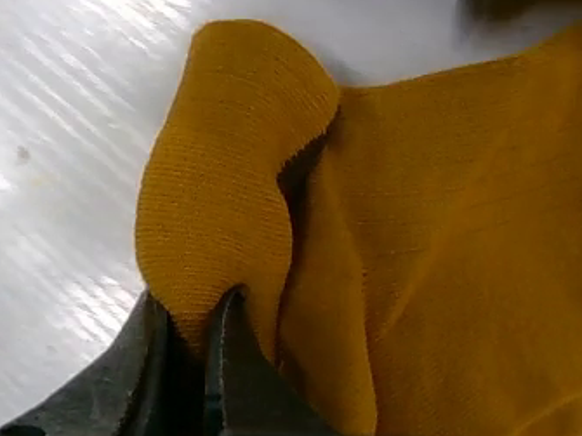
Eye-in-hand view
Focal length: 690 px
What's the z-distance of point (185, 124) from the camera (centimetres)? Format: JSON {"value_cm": 12.9}
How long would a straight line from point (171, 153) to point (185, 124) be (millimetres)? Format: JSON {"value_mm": 7}
